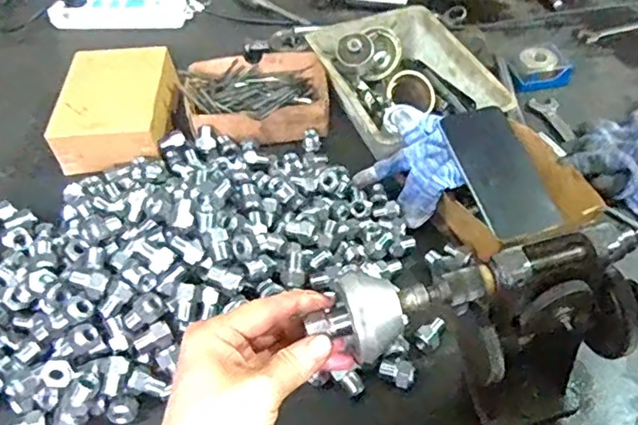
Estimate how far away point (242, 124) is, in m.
0.70
